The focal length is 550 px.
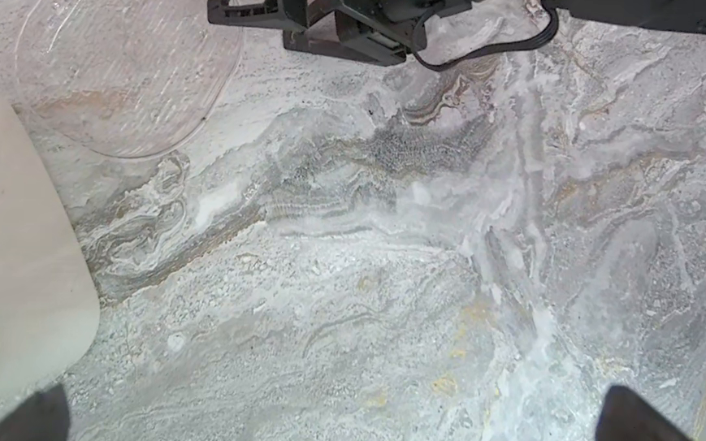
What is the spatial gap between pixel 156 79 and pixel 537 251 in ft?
0.92

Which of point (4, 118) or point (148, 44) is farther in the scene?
point (148, 44)

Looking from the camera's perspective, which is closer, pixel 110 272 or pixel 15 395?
pixel 15 395

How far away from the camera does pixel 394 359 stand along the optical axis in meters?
0.36

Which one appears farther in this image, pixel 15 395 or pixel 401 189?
pixel 401 189

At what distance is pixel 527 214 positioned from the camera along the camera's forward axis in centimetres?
37.5

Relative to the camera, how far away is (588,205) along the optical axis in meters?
0.38

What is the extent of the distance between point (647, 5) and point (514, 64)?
21.0cm

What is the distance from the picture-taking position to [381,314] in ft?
1.19

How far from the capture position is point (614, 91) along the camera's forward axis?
388 millimetres

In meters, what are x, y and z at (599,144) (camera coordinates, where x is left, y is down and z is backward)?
(-0.170, -0.051, -0.383)

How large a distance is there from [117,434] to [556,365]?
0.878ft

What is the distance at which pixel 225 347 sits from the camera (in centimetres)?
35.6

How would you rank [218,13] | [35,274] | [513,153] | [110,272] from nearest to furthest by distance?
[35,274] < [218,13] < [110,272] < [513,153]

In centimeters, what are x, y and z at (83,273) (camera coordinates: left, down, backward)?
(16.3, 2.7, -33.5)

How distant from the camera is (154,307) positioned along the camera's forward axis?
0.35 metres

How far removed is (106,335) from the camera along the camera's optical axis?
35.1cm

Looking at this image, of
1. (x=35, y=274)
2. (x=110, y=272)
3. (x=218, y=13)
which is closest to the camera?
(x=35, y=274)

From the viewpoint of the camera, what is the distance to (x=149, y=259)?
1.171 ft

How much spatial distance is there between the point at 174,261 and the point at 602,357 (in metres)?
0.27

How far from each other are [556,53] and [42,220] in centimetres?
34.9

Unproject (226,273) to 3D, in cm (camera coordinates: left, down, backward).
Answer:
(8.2, 2.8, -35.9)

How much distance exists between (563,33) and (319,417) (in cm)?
29.4
